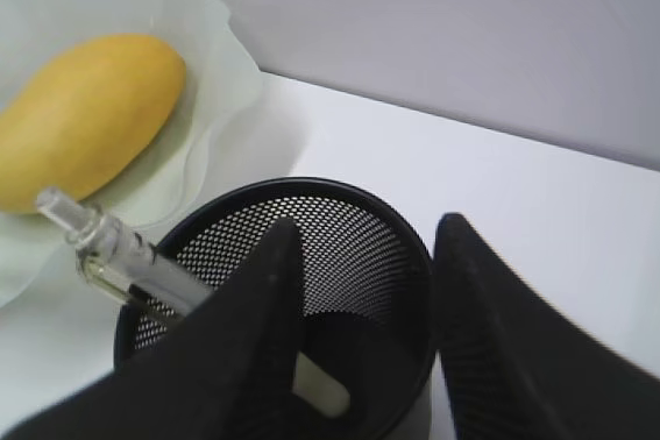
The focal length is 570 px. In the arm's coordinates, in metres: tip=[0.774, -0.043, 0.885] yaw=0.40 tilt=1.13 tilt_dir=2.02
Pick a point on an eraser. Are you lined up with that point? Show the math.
Eraser: pixel (317, 388)
Going straight down, the gripper lands at: (398, 407)
Error right in the image: about -0.024 m
Error up in the image: about -0.002 m
Image right, in the arm's axes = (cos(yaw), sin(yaw)) = (cos(0.40), sin(0.40)) = (0.921, 0.389)
Image up, in the arm's axes = (-sin(yaw), cos(yaw)) = (-0.389, 0.921)
Move = error right * image right + error up * image up = -0.024 * (0.921, 0.389) + (-0.002) * (-0.389, 0.921) = (-0.021, -0.011) m
Target = tip + move = (0.774, -0.043) + (-0.021, -0.011) = (0.753, -0.054) m
Distance to move = sqrt((-0.021)^2 + (-0.011)^2) = 0.024 m
Lined up (within 0.02 m)? 0.024 >= 0.02, so no
